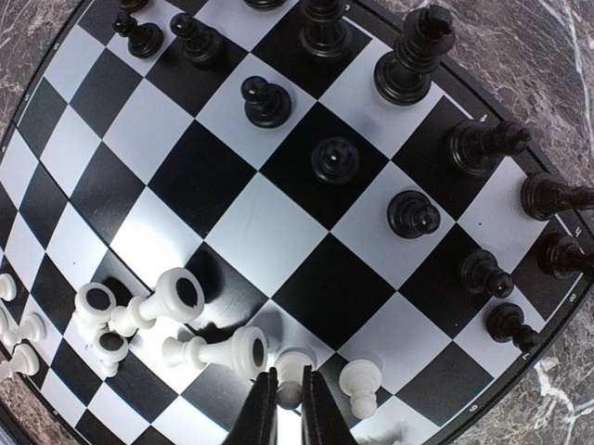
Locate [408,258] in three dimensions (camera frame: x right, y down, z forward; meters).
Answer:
(0.041, 0.012, 0.103)

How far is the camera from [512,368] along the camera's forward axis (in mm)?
100

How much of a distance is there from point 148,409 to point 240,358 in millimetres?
75

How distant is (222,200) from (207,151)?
0.02m

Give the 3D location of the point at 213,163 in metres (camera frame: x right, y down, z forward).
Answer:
(-0.026, -0.021, 0.109)

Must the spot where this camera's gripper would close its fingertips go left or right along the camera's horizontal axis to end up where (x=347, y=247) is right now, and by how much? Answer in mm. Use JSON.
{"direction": "right", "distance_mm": 19}

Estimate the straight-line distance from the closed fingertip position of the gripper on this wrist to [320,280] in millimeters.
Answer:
37

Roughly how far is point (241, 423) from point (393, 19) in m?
0.13

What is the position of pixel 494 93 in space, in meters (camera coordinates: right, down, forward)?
(0.087, -0.055, 0.107)

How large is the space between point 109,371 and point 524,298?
0.18 meters

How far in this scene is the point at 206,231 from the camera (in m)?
0.11

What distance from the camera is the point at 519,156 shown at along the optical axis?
0.09m

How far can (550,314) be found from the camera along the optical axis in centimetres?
9.6

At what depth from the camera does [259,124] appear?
0.10 m

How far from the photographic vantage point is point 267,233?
108 millimetres

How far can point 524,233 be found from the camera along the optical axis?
9.6cm

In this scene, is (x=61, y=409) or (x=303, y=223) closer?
(x=303, y=223)

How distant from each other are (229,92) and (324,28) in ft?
0.13

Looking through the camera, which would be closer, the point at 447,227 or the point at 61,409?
the point at 447,227

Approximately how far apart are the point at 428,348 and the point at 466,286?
0.03 m

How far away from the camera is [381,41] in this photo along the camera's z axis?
97 mm

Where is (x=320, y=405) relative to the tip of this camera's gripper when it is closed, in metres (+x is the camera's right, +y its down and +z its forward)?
(0.008, -0.007, -0.024)

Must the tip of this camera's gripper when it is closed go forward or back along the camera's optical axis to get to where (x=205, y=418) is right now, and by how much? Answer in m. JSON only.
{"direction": "forward", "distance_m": 0.026}

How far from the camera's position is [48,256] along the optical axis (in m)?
0.12
